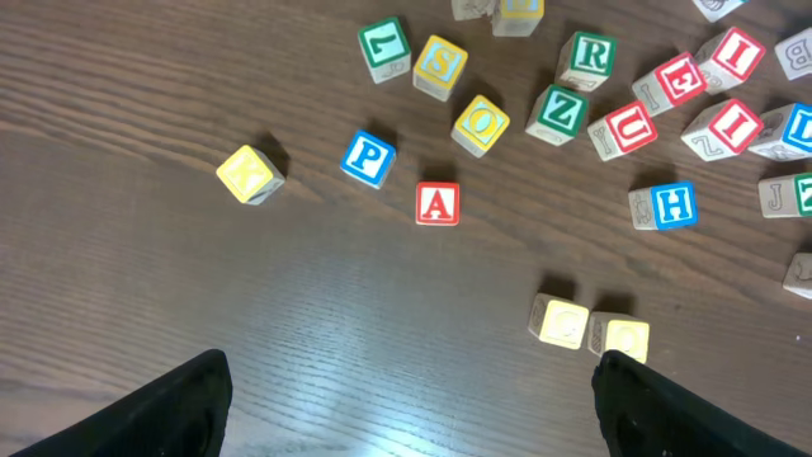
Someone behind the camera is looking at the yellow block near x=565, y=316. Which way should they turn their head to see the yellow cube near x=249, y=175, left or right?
left

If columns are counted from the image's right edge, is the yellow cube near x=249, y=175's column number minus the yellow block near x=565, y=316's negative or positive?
positive

